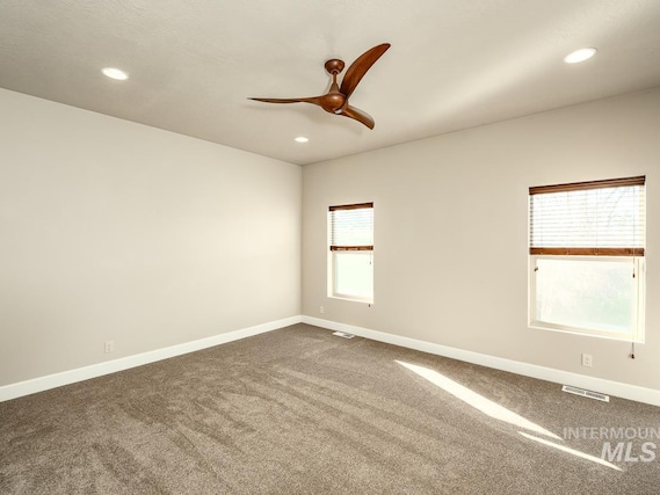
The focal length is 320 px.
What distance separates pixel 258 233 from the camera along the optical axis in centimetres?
497

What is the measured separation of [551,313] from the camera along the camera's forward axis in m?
3.35

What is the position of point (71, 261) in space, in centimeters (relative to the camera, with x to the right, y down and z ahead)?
(-257, 14, 321)

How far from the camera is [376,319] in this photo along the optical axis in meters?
4.67

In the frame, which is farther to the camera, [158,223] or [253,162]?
[253,162]

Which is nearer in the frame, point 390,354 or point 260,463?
point 260,463

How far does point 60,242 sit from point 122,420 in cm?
183

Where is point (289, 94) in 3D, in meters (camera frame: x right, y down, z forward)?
(-0.37, -1.39, 2.93)

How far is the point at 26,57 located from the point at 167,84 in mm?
935

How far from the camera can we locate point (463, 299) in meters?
3.83

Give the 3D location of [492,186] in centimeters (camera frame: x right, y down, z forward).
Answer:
(182, -69, 362)

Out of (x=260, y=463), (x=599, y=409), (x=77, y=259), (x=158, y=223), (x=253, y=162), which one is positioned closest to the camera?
(x=260, y=463)

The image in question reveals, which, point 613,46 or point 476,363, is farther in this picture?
point 476,363

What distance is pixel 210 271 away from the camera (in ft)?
14.4

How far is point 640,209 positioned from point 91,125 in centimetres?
535

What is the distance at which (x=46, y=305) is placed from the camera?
306 centimetres

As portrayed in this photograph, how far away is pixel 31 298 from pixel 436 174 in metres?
4.45

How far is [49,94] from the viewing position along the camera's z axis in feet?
9.72

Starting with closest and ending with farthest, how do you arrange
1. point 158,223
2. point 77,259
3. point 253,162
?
point 77,259, point 158,223, point 253,162

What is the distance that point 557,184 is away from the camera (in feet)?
10.6

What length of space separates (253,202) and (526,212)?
3.57 meters

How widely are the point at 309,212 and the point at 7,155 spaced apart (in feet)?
12.1

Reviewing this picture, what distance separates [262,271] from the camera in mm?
5041
